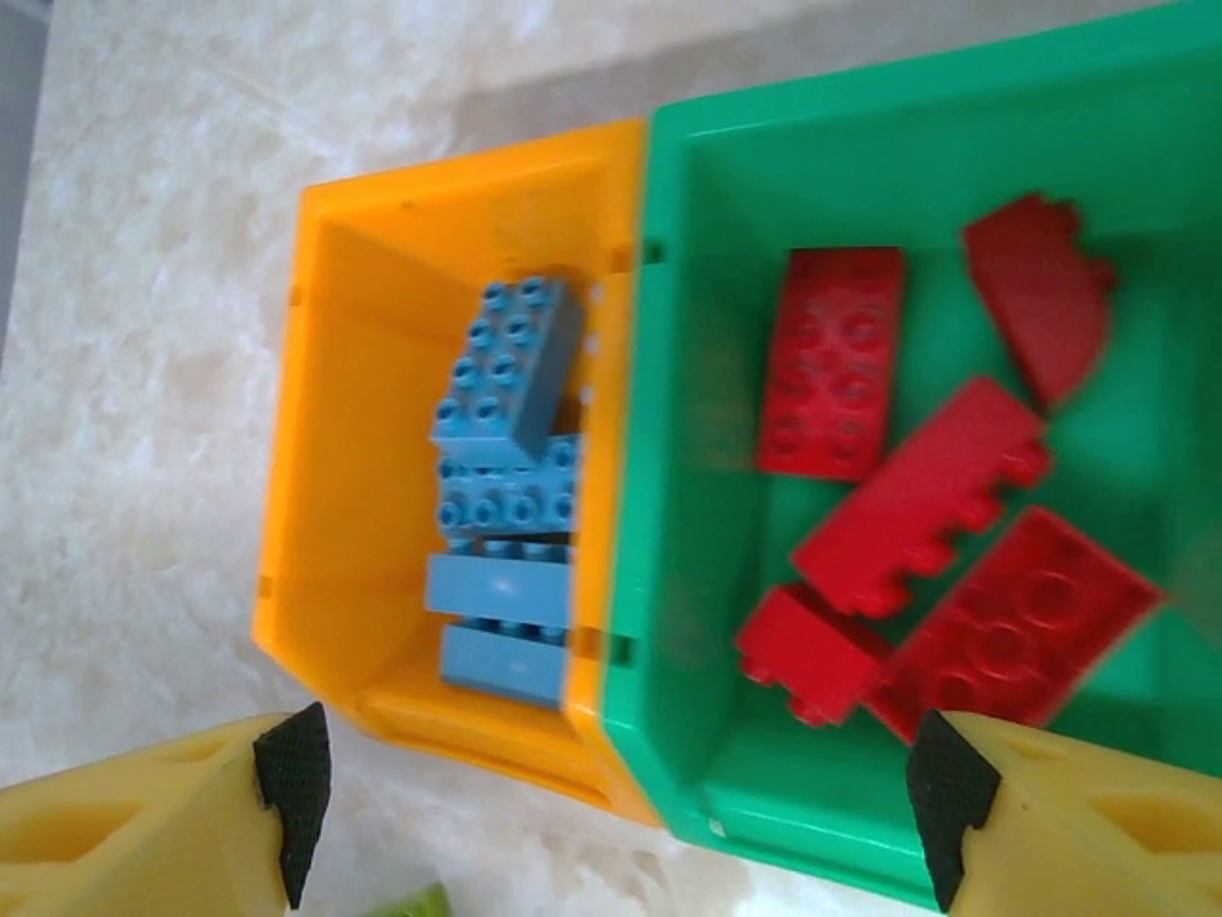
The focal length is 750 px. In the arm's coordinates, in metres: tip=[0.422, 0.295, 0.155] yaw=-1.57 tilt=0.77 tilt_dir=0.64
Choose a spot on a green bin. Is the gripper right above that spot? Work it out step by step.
Green bin: pixel (707, 383)
Spot straight below the gripper: (831, 661)
Error right in the image ~ -0.020 m
Error up in the image ~ 0.068 m
Image right, in the arm's axes = (cos(yaw), sin(yaw)) = (cos(-1.57), sin(-1.57)) = (0.001, -1.000)
Image up, in the arm's axes = (-sin(yaw), cos(yaw)) = (1.000, 0.001)
Move = error right * image right + error up * image up = -0.020 * (0.001, -1.000) + 0.068 * (1.000, 0.001) = (0.068, 0.020) m
Goal = tip + move = (0.422, 0.295) + (0.068, 0.020) = (0.490, 0.315) m
Distance to move = sqrt(0.068**2 + 0.020**2) = 0.071 m
Lined up (within 0.02 m)? 0.071 >= 0.02, so no
